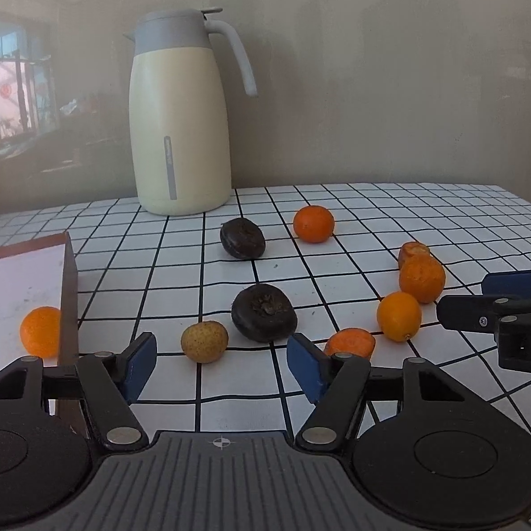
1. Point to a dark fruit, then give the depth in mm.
(263, 313), 206 millimeters
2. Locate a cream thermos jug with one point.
(180, 130)
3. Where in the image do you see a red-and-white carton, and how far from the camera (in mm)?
I don't see the red-and-white carton anywhere in the frame.
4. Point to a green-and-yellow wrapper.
I don't see any green-and-yellow wrapper in this image.
